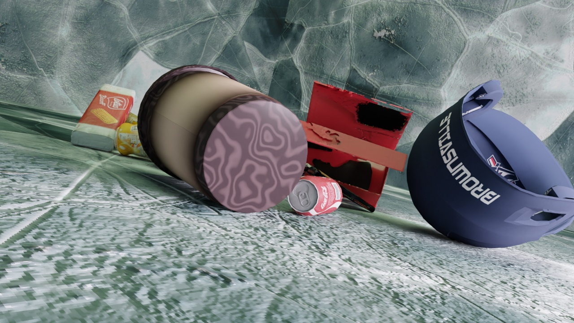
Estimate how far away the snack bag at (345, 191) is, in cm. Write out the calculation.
Opposite edges: (304, 169), (375, 208)
Actual size ≈ 15.2 cm
Apparent size = sqrt((375 - 304)^2 + (208 - 169)^2) = 81 px
Focal length ≈ 410 px
Depth = focal length * actual size / apparent size = 410 * 15.2 / 81 = 76.9 cm
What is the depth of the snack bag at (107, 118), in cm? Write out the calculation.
Opposite edges: (117, 86), (90, 148)
Actual size ≈ 14.0 cm
Apparent size = sqrt((117 - 90)^2 + (148 - 86)^2) = 68 px
Depth = focal length * actual size / apparent size = 410 * 14.0 / 68 = 84.4 cm
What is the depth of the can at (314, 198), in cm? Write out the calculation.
Opposite edges: (287, 196), (342, 196)
Actual size ≈ 7.6 cm
Apparent size = 342 - 287 = 55 px
Depth = focal length * actual size / apparent size = 410 * 7.6 / 55 = 56.7 cm
